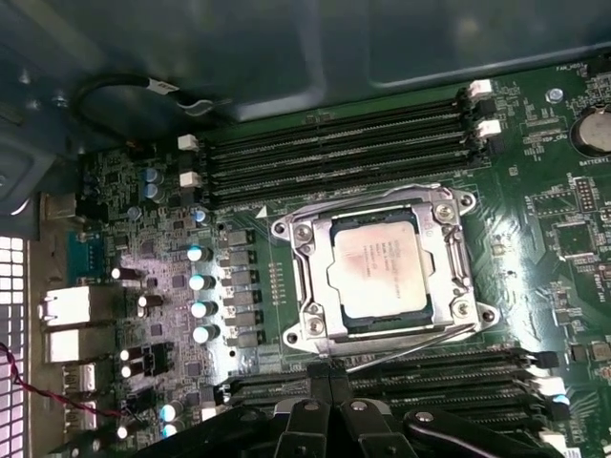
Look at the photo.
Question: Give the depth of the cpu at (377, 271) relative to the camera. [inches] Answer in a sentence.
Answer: Its depth is about 7.1 inches.

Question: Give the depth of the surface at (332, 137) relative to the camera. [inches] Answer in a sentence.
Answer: Its depth is about 7.9 inches.

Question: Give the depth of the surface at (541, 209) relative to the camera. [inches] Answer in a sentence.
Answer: Its depth is about 7.1 inches.

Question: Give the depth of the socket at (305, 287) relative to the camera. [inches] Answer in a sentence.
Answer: Its depth is about 7.4 inches.

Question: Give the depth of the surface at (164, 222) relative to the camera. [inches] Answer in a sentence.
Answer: Its depth is about 8.2 inches.

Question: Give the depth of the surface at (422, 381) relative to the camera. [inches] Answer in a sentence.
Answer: Its depth is about 6.9 inches.

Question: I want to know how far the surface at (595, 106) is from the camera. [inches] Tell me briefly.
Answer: Looks like 7.0 inches.

